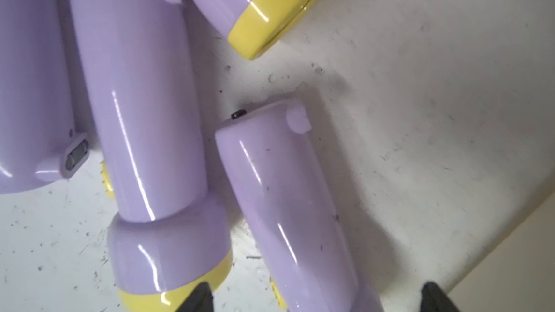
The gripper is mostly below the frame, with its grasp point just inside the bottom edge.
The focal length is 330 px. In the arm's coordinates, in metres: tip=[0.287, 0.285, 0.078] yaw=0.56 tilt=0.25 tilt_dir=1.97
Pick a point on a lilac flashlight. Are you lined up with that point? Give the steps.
Lilac flashlight: pixel (298, 219)
Where the gripper would land: (315, 235)
Offset right in the image ≈ -0.007 m
Offset up in the image ≈ 0.006 m
Image right, in the arm's axes = (cos(yaw), sin(yaw)) = (cos(0.56), sin(0.56)) = (0.847, 0.531)
Image up, in the arm's axes = (-sin(yaw), cos(yaw)) = (-0.531, 0.847)
Move = offset right × image right + offset up × image up = -0.007 × (0.847, 0.531) + 0.006 × (-0.531, 0.847) = (-0.009, 0.001) m
Goal = tip + move = (0.287, 0.285) + (-0.009, 0.001) = (0.278, 0.286) m
Length of the move = √((-0.009)² + 0.001²) = 0.009 m
Lined up (within 0.02 m)? 0.009 < 0.02, so yes
